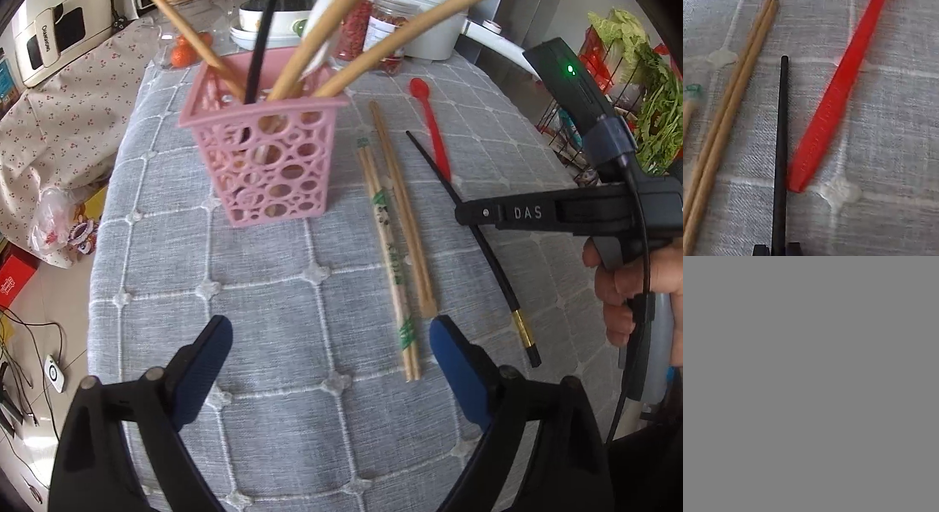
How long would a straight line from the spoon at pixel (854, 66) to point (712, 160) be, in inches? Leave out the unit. 3.4
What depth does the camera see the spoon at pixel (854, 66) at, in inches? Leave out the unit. 6.0
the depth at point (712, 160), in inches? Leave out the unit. 5.3
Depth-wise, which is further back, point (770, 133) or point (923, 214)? point (770, 133)
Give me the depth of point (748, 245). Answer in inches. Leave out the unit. 4.7
